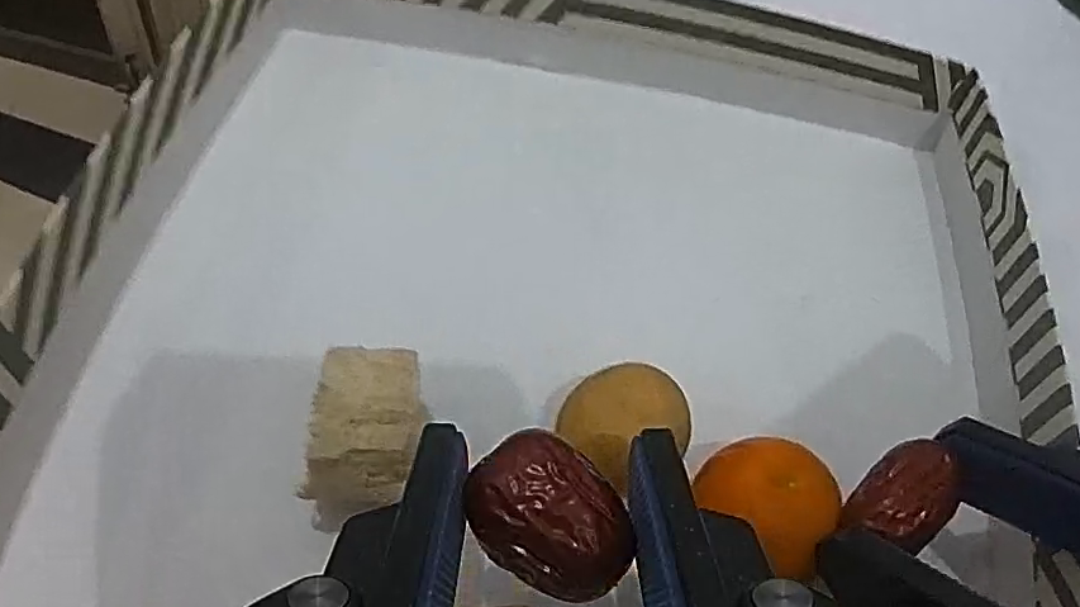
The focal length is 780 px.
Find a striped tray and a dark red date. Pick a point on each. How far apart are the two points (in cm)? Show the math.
Striped tray: at (570, 15), depth ≈ 22.4 cm
Dark red date: at (550, 518), depth ≈ 10.9 cm
Difference across the image ≈ 11.2 cm
Depth difference = 22.4 - 10.9 = 11.5 cm
Straight-line distance = sqrt(difference across the image^2 + depth difference^2) = sqrt(11.2^2 + 11.5^2) = 16.1 cm
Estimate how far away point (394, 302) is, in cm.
18.3
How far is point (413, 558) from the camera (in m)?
0.087
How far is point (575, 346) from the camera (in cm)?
18.0
